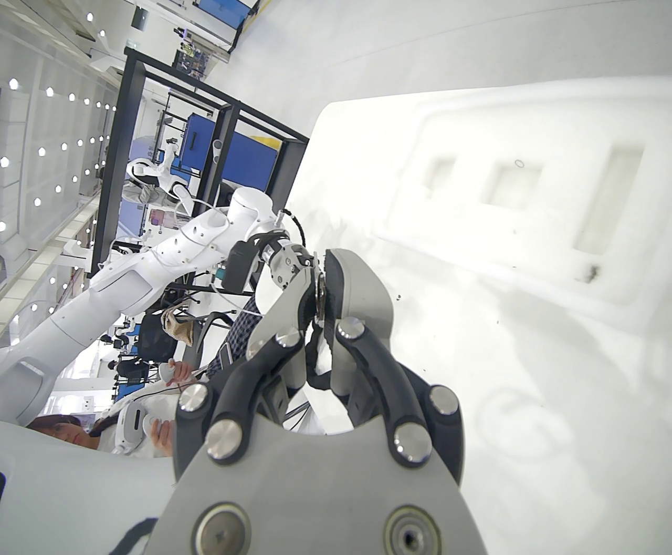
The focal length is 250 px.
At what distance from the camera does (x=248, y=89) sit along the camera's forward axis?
11.733ft

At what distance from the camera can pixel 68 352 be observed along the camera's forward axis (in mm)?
429

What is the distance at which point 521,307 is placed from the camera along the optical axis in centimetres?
25.6

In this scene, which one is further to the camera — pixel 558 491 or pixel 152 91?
pixel 152 91

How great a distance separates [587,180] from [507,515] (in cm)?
33.7

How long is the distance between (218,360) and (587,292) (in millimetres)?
1126

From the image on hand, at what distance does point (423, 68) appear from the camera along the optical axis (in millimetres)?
1181

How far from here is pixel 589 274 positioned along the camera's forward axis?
0.192m

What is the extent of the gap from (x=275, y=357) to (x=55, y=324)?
591 mm

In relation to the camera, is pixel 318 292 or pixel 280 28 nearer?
pixel 318 292

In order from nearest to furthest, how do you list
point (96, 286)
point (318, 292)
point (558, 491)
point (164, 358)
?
point (318, 292)
point (558, 491)
point (96, 286)
point (164, 358)

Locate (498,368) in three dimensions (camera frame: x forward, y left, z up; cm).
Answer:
(26.4, -18.9, -11.2)

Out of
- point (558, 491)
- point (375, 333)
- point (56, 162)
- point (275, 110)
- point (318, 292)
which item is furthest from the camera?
point (56, 162)

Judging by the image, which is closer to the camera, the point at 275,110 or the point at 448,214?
the point at 448,214

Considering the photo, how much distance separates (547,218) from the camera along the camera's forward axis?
0.225 metres

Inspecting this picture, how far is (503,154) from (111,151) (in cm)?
106.3

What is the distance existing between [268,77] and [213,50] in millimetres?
3064

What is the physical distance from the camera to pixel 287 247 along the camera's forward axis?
394mm

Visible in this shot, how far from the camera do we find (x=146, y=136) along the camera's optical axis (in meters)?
4.336

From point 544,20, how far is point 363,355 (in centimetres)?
137.8

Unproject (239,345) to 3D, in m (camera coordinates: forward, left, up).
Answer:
(0.978, 0.346, -0.308)

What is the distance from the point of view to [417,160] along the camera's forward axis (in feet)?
1.144

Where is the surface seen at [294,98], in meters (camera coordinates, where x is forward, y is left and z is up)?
(2.328, 0.312, 1.610)
